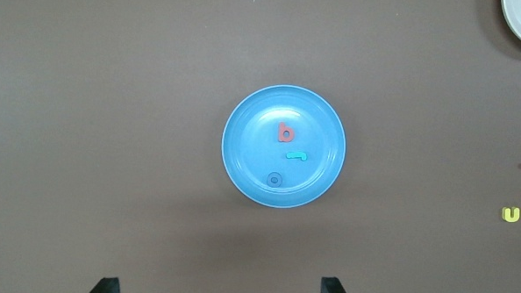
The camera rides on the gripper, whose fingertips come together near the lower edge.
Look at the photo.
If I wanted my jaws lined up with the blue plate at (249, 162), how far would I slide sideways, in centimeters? 2.0 cm to the right, approximately.
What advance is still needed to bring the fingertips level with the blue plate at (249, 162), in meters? Looks like 0.406 m.
